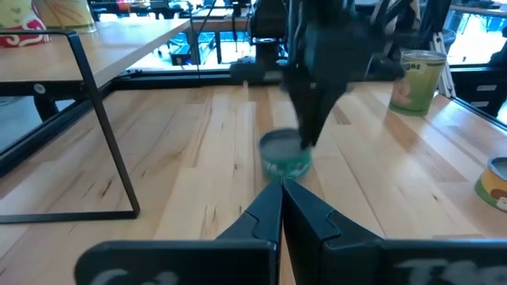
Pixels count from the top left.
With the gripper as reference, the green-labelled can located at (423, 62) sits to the right.
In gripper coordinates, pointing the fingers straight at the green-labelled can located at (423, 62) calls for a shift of 25 centimetres to the right and 4 centimetres up.
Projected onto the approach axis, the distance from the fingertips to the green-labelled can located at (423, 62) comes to 33 centimetres.
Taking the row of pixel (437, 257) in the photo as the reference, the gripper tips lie above it.
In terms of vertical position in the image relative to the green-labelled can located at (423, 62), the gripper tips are further down.
